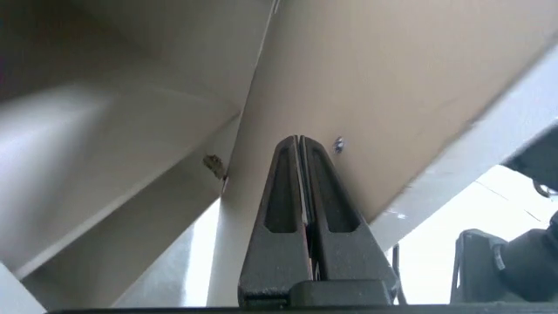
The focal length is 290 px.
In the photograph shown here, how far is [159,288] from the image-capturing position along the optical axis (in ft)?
2.179

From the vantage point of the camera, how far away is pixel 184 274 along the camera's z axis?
0.706m

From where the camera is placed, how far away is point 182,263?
2.357 ft

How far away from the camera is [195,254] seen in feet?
2.449

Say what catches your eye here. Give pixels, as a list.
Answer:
- small screw (338, 143)
- tan inner panel (393, 78)

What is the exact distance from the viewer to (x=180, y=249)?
72.9 centimetres

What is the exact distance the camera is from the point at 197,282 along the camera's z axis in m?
0.708
